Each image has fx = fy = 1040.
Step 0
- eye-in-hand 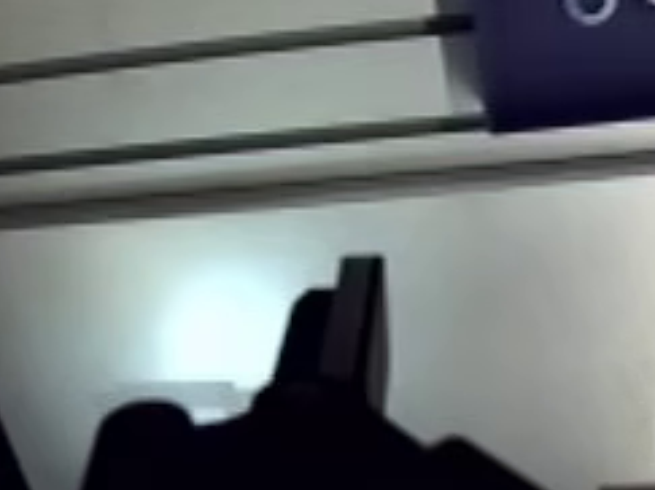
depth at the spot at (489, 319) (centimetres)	53.4
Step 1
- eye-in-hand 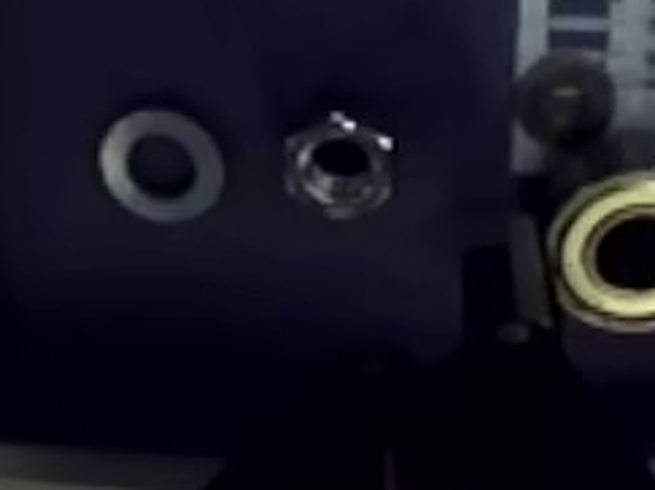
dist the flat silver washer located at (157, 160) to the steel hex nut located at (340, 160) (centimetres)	3.5
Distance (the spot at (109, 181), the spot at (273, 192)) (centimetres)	3.1
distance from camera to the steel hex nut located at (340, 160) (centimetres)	17.8
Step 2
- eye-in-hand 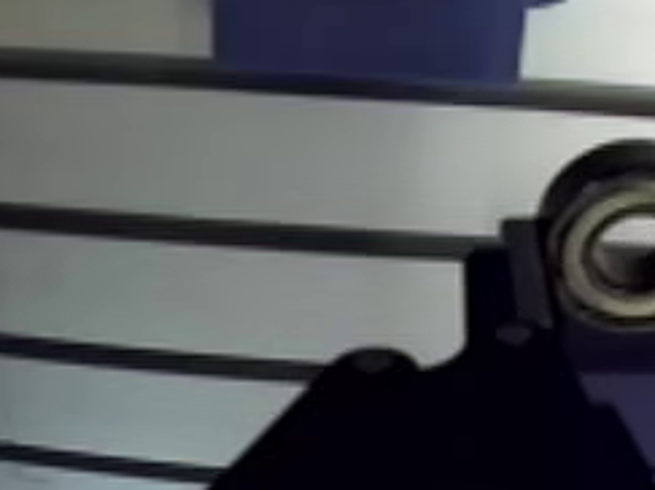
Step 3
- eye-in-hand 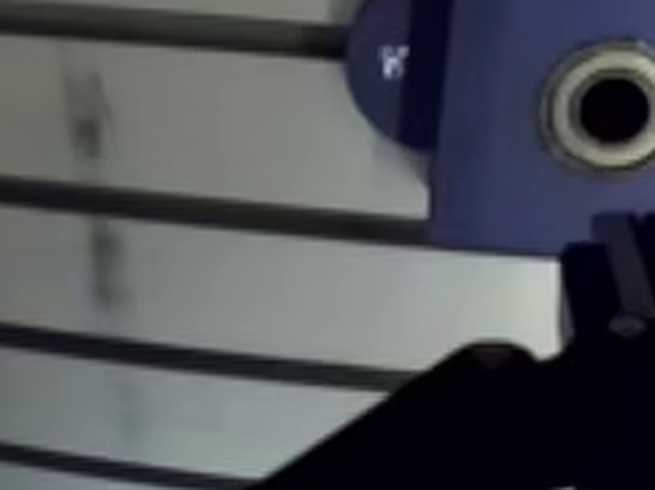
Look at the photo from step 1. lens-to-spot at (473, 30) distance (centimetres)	17.0
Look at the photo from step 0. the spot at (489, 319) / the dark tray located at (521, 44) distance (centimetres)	15.0
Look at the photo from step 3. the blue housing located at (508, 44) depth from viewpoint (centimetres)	21.3
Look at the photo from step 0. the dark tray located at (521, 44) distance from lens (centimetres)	46.0
